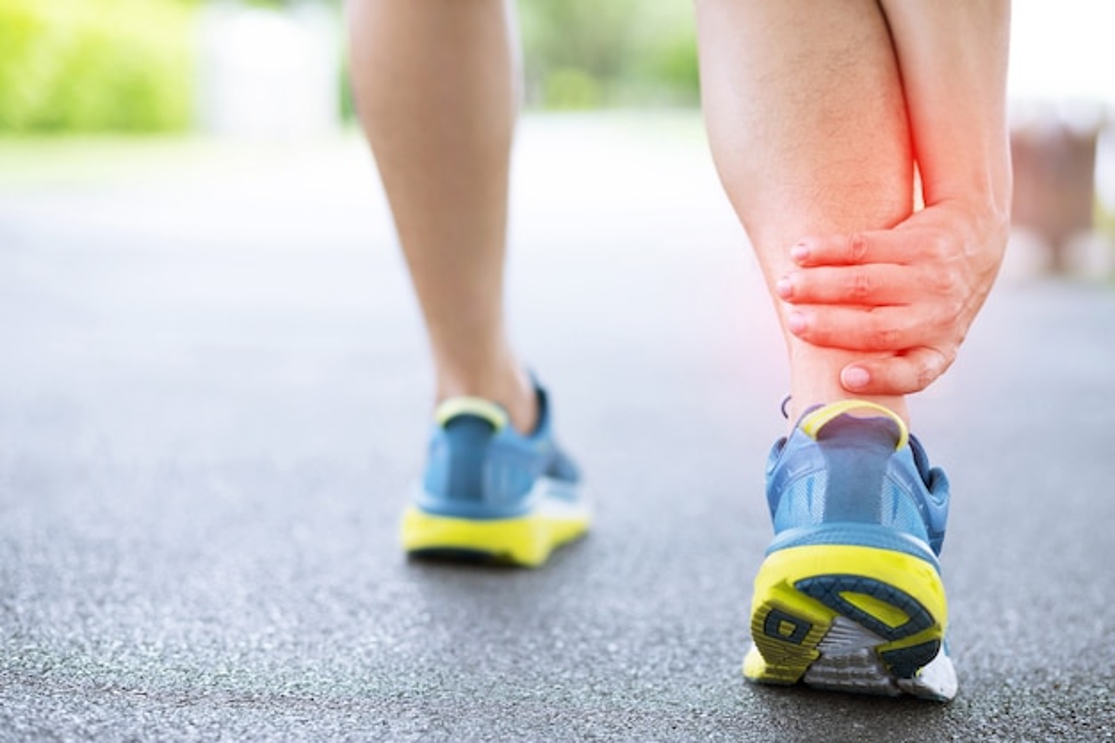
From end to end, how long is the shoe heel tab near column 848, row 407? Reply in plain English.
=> My estimate is 0.049 meters.
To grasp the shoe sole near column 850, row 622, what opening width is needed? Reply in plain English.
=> Just about 0.094 meters.
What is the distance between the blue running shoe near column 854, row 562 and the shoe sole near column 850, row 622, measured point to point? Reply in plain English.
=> Approximately 0.039 meters.
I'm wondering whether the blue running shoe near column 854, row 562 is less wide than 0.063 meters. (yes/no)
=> no
